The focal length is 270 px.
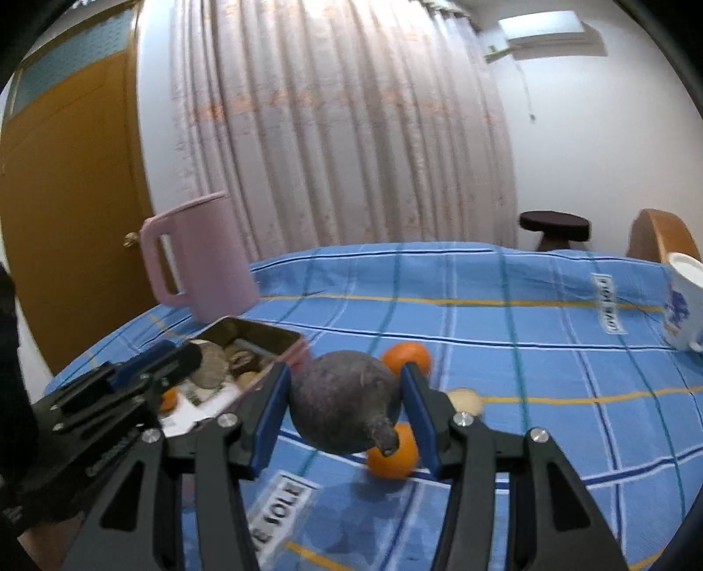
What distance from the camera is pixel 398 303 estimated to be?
36.2 cm

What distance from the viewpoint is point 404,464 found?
13.6cm

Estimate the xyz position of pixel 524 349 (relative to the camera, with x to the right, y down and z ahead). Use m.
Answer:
(0.185, 0.050, 0.227)

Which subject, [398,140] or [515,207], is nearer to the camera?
[398,140]

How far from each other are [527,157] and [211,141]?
7.972 ft

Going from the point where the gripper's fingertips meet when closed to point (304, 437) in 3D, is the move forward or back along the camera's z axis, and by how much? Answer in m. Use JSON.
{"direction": "back", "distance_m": 0.025}

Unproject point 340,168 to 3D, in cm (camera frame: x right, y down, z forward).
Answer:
(-1.3, -63.8, 118.3)

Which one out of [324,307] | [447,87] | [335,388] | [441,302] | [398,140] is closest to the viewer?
[335,388]

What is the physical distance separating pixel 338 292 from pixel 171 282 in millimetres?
914

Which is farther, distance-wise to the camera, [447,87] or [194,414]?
[447,87]

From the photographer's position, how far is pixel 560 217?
1.491m

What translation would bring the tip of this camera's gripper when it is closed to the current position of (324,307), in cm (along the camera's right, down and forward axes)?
(-3.0, -2.7, 27.2)

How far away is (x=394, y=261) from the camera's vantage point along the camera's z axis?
0.396 meters

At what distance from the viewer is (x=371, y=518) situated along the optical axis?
12.3 centimetres

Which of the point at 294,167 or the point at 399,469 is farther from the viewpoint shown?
the point at 294,167

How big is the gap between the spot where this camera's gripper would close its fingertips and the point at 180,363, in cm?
10.4

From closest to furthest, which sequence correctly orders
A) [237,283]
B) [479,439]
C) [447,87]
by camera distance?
[479,439] < [237,283] < [447,87]

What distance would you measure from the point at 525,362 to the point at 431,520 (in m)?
0.173

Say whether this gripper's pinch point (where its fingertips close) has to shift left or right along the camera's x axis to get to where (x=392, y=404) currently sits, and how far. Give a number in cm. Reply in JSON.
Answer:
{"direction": "right", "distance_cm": 1.9}

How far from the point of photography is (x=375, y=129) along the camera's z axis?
1.187 metres

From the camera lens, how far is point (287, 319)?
0.391 metres

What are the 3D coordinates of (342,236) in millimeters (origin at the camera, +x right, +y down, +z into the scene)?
(-3, -323, 1320)

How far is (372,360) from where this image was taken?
0.110m

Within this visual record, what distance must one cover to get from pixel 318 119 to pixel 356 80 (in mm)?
323

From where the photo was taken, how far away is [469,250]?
34.7 cm

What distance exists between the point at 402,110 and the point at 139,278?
1542mm

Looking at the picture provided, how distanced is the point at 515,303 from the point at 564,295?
73 mm
